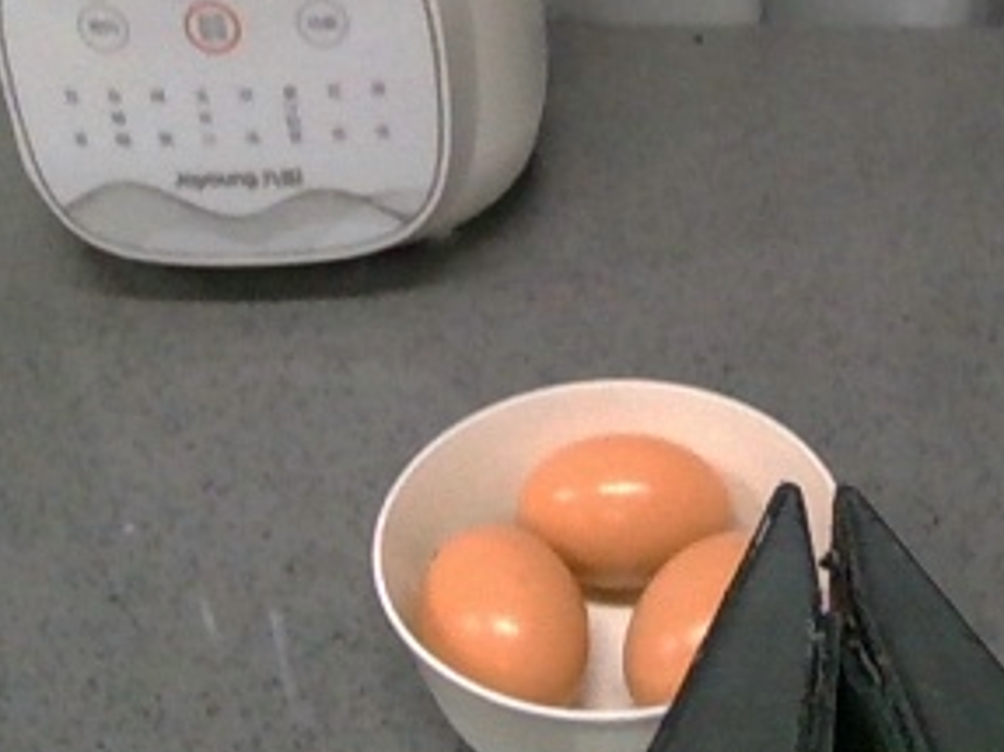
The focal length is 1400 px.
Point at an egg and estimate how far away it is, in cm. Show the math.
Location: (498, 610)
Edges: (426, 582), (585, 635)
Apparent size = sqrt((585 - 426)^2 + (635 - 582)^2) = 168 px
True size ≈ 4.2 cm
Distance = focal length * true size / apparent size = 1400 * 4.2 / 168 = 35.0 cm
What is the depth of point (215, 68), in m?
0.47
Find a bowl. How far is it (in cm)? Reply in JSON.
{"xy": [582, 750], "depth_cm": 31.8}
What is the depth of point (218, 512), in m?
0.43
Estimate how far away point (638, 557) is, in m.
0.37
